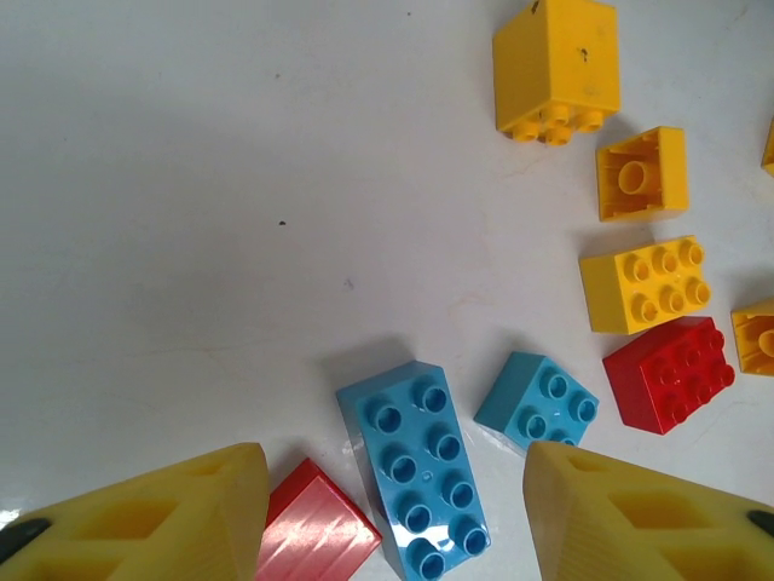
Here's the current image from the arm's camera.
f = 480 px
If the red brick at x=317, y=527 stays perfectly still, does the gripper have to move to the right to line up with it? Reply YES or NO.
NO

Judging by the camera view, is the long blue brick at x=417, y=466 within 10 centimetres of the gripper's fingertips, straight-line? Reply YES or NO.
YES

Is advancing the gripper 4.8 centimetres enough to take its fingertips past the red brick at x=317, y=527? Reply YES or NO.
YES

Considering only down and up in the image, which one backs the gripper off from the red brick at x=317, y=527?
up

